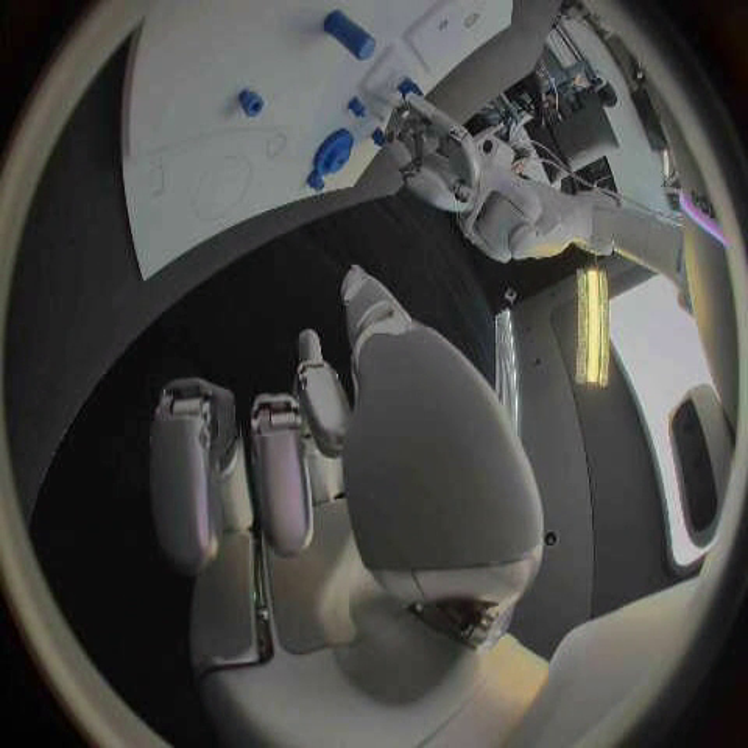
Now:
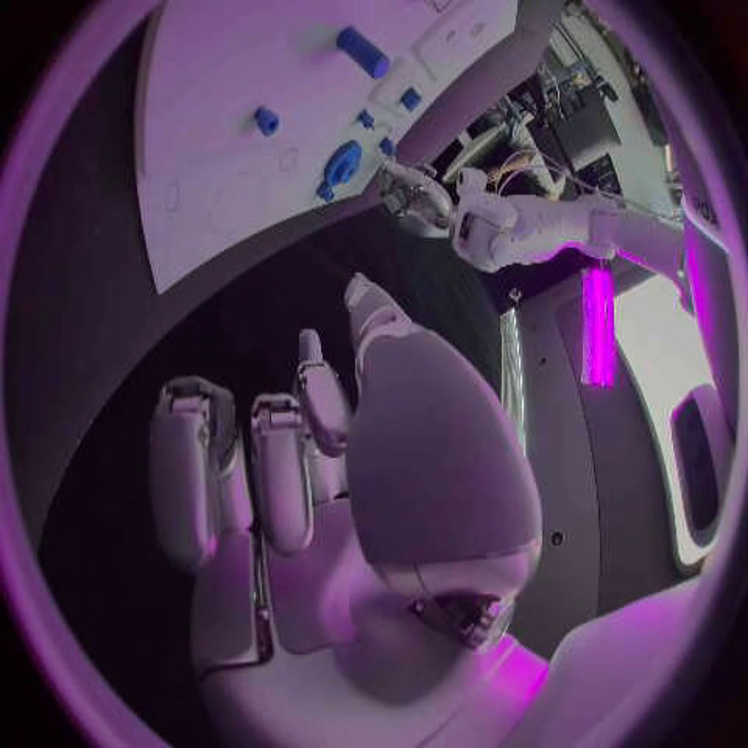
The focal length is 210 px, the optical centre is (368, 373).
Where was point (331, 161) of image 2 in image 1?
[321, 148]
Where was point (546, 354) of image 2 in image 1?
[541, 355]
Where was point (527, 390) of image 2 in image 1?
[522, 391]
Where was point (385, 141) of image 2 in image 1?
[377, 131]
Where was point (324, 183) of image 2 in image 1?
[314, 171]
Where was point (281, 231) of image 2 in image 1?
[271, 220]
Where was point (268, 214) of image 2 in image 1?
[257, 201]
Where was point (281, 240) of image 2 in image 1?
[271, 230]
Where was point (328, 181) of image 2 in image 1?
[318, 170]
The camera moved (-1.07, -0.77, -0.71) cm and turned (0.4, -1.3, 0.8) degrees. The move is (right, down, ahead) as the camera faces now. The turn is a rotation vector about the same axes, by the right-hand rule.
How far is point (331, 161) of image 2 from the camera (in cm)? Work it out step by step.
In image 1: (321, 148)
Lens distortion: too large to triangulate
Depth by eye ≈ 21.2 cm
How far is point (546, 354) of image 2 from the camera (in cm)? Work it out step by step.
In image 1: (541, 355)
Lens distortion: too large to triangulate
Depth by eye ≈ 191.9 cm
